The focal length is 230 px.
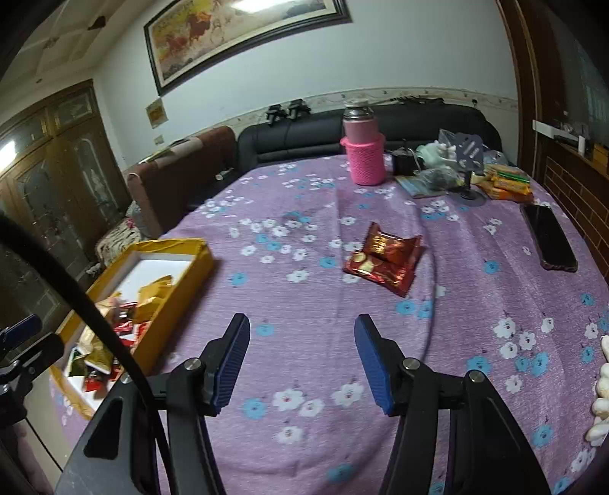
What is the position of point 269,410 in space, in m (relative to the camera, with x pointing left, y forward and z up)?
(0.028, 0.169, -0.129)

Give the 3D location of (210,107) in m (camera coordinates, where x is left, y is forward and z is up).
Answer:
(0.792, 1.619, 1.306)

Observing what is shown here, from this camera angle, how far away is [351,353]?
0.199 metres

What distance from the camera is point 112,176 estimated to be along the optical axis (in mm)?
2237

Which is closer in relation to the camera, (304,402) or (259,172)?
(304,402)

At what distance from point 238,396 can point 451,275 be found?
0.261 metres

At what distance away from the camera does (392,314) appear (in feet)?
0.723

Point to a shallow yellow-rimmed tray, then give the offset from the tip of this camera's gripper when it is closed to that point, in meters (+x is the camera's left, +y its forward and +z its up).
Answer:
[190, 267], offset (0.152, 0.166, 0.024)

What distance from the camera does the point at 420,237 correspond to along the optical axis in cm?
25.4

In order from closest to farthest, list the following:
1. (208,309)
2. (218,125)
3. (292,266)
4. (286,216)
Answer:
(208,309), (292,266), (286,216), (218,125)

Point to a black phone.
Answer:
[548,236]

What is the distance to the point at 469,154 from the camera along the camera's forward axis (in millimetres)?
314

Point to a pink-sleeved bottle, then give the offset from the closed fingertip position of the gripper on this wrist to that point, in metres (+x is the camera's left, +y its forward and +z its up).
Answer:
(364,149), offset (-0.120, 0.282, 0.248)

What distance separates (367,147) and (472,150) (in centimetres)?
20.8

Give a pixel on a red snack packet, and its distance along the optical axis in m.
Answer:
[385, 256], 0.261 m

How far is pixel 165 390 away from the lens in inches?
2.46

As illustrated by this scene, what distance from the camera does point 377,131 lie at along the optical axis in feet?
1.307

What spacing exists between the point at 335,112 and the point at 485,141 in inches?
38.47

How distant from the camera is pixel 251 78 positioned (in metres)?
1.382

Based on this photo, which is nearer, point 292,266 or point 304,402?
point 304,402

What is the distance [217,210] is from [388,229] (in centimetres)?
39.1
